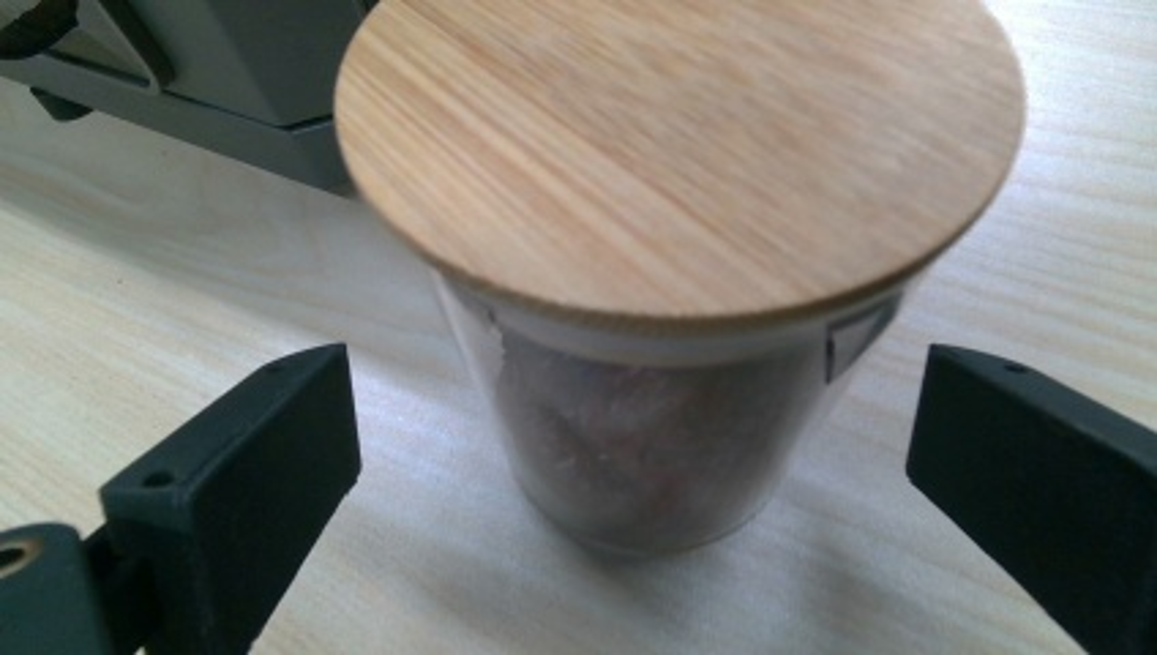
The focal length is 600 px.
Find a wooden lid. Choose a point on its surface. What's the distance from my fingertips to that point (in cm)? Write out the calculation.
Where the fingertips would meet: at (624, 362), depth: about 11.2 cm
Wooden lid: at (669, 162), depth: about 4.6 cm
Ahead = object depth - fingertip depth = 4.6 - 11.2 = -6.6 cm
Right of the fingertips: about -0.2 cm
Down from the fingertips: about -1.9 cm
Total distance = sqrt(ahead^2 + right^2 + down^2) = sqrt((-6.6)^2 + (-0.2)^2 + (-1.9)^2) = 6.9 cm
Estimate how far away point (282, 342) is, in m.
0.130
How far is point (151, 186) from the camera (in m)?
0.162
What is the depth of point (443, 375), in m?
0.123
